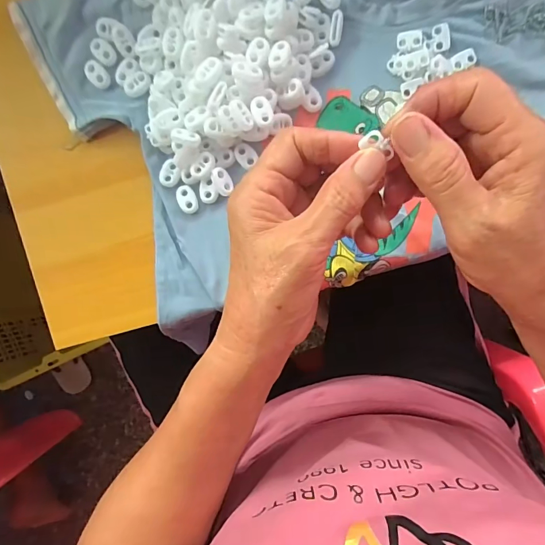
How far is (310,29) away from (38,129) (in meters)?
0.243

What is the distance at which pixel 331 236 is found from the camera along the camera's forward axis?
19.6 centimetres

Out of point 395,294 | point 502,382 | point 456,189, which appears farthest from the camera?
point 395,294

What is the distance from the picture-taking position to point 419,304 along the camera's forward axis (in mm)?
497

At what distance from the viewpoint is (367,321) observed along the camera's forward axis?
515 mm

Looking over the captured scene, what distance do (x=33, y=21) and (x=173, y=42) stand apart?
0.392 feet

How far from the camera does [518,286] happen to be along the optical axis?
0.201 metres

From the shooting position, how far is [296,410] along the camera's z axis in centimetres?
36.7

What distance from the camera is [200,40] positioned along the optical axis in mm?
292

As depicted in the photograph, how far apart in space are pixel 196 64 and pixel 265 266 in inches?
7.09

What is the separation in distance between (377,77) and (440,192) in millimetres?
168

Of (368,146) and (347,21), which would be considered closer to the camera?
(368,146)

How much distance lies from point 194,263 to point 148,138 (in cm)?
10.3

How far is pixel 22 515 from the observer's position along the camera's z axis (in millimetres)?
792

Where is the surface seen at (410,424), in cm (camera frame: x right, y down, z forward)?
(11.4, 12.6, 30.5)

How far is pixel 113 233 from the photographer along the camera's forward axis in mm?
327

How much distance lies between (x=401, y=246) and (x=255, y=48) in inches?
7.24

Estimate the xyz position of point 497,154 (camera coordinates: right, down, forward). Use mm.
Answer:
(108, -55, 191)

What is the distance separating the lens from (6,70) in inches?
13.43

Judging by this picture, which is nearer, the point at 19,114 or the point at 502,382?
the point at 19,114

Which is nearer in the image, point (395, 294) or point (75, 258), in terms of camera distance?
point (75, 258)

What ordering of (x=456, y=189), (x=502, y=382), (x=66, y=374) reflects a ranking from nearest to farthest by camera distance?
(x=456, y=189)
(x=502, y=382)
(x=66, y=374)

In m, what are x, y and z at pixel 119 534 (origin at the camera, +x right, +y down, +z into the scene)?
(-0.104, 0.179, 0.243)
